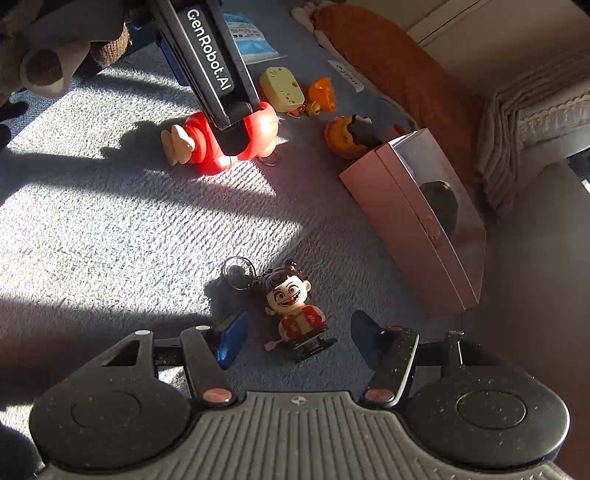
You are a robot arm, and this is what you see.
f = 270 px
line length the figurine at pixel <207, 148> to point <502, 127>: 27 inches
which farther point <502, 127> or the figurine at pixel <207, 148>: point <502, 127>
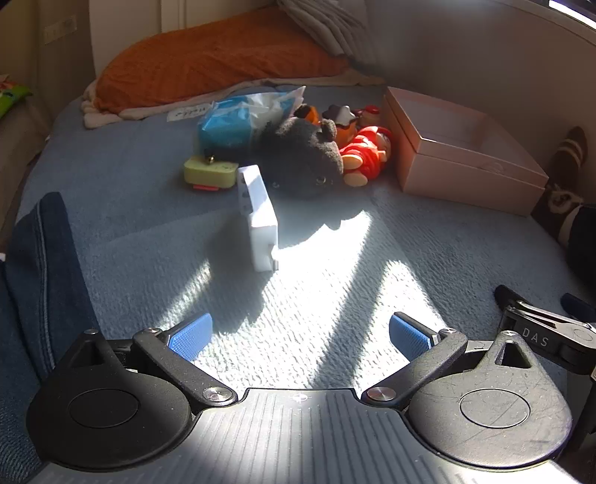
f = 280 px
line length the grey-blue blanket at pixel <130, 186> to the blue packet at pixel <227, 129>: 5 inches
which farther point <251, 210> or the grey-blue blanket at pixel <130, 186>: the grey-blue blanket at pixel <130, 186>
